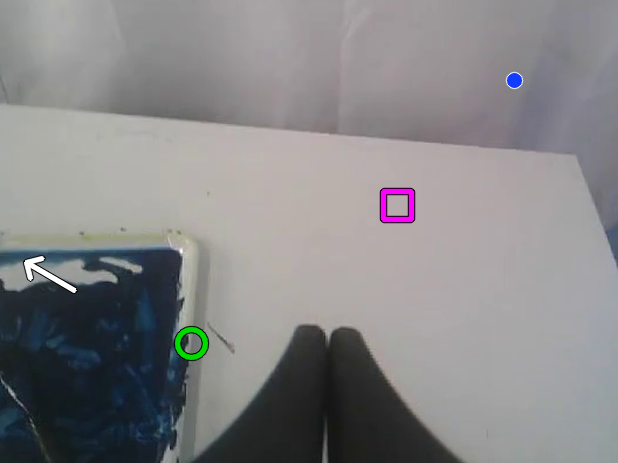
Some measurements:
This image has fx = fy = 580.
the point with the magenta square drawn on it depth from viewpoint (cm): 58
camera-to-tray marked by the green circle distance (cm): 46
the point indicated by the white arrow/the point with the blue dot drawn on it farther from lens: point with the blue dot drawn on it
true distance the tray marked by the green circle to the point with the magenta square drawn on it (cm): 25
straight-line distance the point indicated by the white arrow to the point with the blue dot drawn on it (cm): 52
